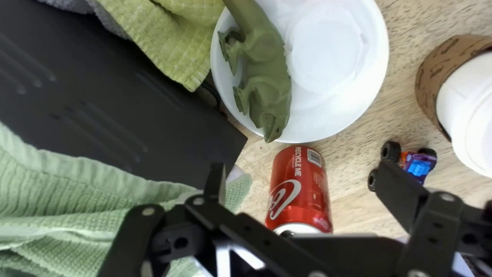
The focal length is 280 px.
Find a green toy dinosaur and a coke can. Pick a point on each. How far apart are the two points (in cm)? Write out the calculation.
Green toy dinosaur: at (253, 43), depth ≈ 24.8 cm
Coke can: at (300, 212), depth ≈ 24.8 cm
Offset in the image plane ≈ 15.4 cm
Depth offset = 24.8 − 24.8 = 0.0 cm
Distance = √(offset in the image plane² + depth offset²) = √(15.4² + 0.0²) = 15.4 cm
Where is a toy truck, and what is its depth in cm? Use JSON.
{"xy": [417, 162], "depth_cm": 29.5}
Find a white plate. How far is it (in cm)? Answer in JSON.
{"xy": [321, 114], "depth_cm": 30.6}
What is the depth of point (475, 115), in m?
0.188
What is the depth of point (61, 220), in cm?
13.5
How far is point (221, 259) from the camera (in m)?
0.097
